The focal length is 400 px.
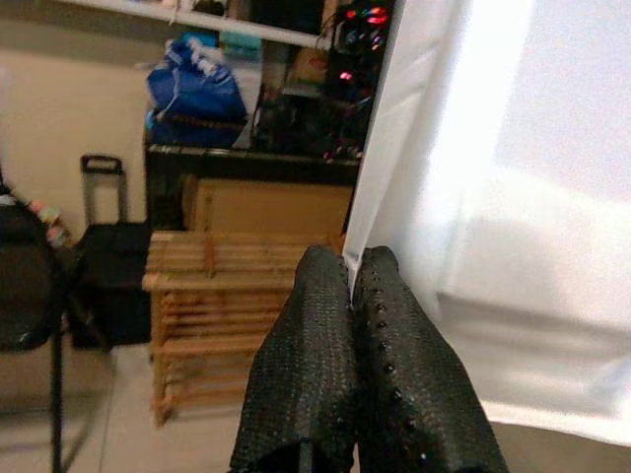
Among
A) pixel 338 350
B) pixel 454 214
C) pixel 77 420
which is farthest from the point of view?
pixel 77 420

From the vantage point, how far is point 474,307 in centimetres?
10.1

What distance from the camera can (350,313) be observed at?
71mm

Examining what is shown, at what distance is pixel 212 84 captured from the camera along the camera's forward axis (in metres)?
1.227

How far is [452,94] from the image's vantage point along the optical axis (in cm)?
9.4

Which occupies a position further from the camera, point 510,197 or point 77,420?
point 77,420

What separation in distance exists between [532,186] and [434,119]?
33 mm

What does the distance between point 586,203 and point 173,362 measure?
1.086 meters

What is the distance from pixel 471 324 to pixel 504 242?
23 millimetres

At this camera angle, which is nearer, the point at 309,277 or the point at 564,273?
the point at 309,277

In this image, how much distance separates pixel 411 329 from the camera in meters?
0.066

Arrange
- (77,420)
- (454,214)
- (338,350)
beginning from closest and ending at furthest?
1. (338,350)
2. (454,214)
3. (77,420)

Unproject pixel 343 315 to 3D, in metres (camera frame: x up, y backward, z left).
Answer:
(-0.015, -0.068, -0.005)

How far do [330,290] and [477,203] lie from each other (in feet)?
0.160

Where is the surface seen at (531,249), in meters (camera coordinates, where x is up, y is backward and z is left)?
(-0.005, -0.102, -0.056)

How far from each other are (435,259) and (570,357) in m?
0.053

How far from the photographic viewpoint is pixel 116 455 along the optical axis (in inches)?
35.60

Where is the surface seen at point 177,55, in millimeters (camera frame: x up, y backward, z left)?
(548, -1241, 430)

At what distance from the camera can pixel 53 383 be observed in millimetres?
807

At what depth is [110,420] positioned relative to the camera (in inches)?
38.52

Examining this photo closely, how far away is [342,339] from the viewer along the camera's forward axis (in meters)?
0.063

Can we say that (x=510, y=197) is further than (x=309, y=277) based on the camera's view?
Yes

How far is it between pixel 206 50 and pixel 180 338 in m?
0.920
